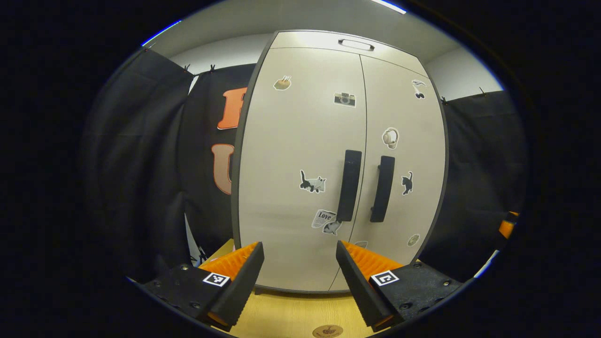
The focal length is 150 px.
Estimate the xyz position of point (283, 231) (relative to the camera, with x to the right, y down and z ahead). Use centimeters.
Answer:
(-3.6, 14.3, 29.6)

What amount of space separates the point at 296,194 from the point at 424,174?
33.3 centimetres

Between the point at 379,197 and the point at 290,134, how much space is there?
0.747 ft

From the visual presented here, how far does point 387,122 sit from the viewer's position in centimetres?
28.8

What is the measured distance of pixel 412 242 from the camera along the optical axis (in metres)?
0.302

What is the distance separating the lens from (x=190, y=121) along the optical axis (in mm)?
649

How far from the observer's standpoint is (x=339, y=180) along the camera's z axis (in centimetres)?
28.9

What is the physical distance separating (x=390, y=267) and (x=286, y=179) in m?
0.246

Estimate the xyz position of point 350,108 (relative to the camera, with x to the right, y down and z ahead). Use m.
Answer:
(0.110, -0.156, 0.287)

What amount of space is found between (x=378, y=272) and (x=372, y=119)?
0.320 m

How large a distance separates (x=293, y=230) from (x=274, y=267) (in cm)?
14.7

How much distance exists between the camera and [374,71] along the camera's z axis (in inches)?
11.14

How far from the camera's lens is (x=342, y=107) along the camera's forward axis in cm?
28.7

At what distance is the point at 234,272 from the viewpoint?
7.7cm

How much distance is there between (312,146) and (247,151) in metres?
0.131

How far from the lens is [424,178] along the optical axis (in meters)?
0.294

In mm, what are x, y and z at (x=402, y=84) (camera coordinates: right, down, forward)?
(293, -284, 283)

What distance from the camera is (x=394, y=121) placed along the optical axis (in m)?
0.288
